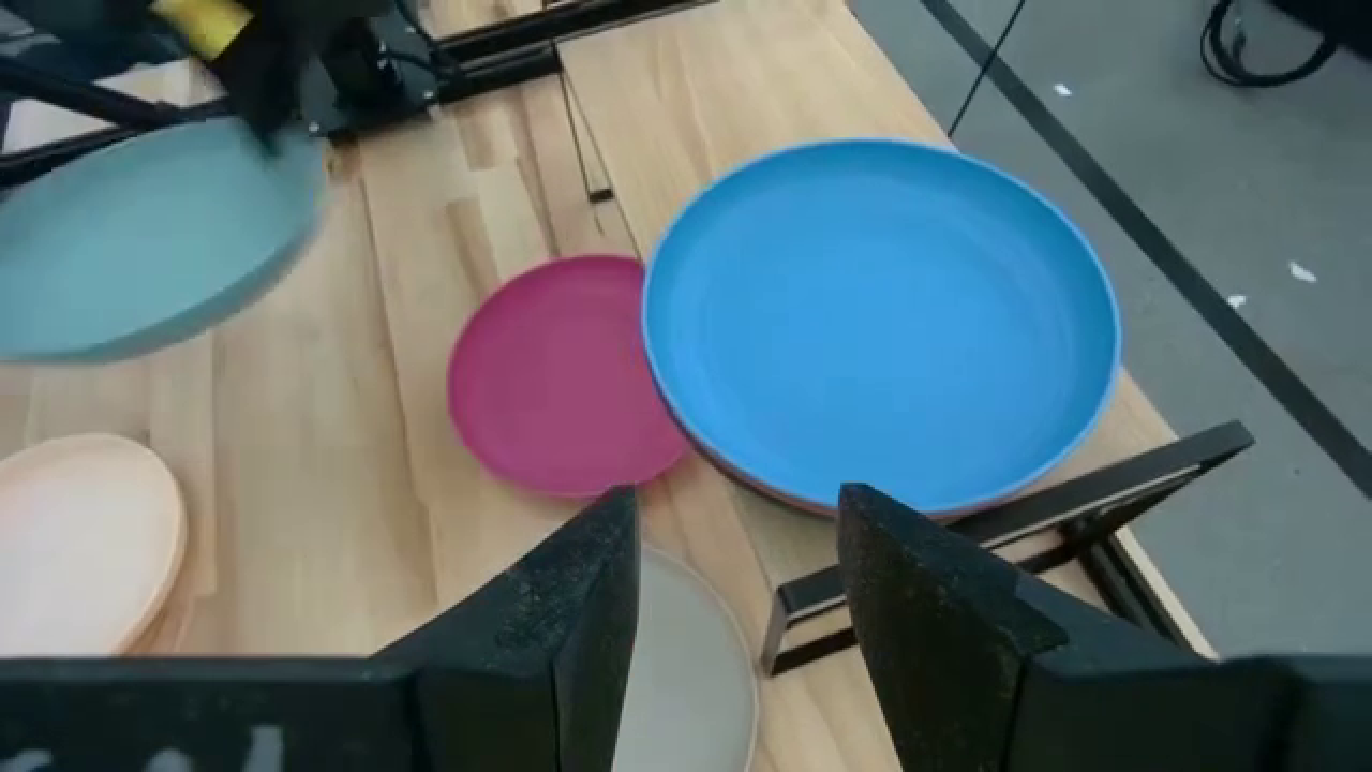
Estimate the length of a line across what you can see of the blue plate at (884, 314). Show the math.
Physical span ≈ 20.9 cm
Edge pixels: (643, 317), (1121, 335)
Span in the image = sqrt((1121 - 643)^2 + (335 - 317)^2) = 478 px
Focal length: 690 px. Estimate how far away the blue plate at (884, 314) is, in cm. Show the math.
Distance = focal length * physical span / span in the image = 690 * 20.9 / 478 = 30.2 cm
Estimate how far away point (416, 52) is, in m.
0.665
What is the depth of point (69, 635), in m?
0.443
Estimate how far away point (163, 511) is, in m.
0.480
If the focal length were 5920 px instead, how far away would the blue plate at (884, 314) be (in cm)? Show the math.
Distance = focal length * physical span / span in the image = 5920 * 20.9 / 478 = 258.8 cm
